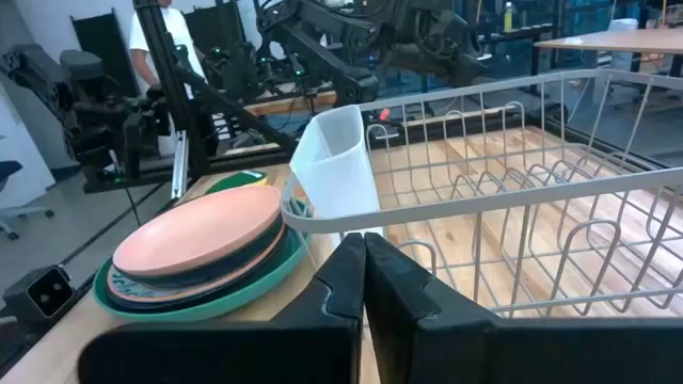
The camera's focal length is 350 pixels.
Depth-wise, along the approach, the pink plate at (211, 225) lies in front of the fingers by 31.1 centimetres.
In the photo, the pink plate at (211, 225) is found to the left of the gripper.
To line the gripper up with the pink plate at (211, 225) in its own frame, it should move 17.8 centimetres left and 14.8 centimetres down.
